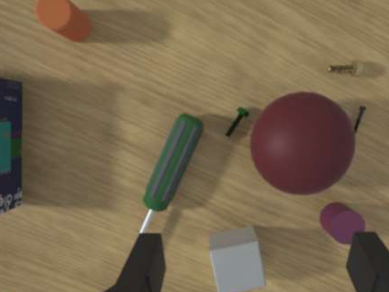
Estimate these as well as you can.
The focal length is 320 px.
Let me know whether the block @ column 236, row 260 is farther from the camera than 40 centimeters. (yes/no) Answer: No
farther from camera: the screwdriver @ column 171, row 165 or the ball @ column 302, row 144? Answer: screwdriver
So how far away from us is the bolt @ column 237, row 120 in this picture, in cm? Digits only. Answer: 22.9
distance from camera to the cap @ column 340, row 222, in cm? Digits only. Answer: 21.3
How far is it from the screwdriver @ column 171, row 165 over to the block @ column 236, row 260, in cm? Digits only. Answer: 7.9
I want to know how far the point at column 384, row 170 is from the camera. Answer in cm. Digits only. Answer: 23.3
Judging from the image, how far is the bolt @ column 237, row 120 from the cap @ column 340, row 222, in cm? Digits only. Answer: 10.5
